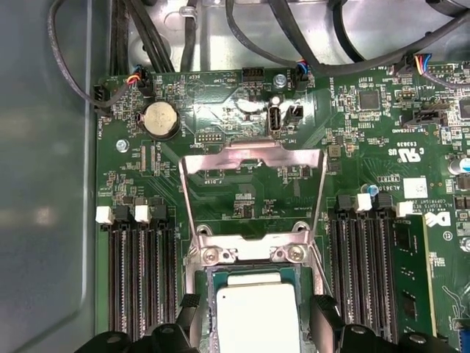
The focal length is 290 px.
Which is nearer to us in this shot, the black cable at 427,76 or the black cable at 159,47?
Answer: The black cable at 427,76.
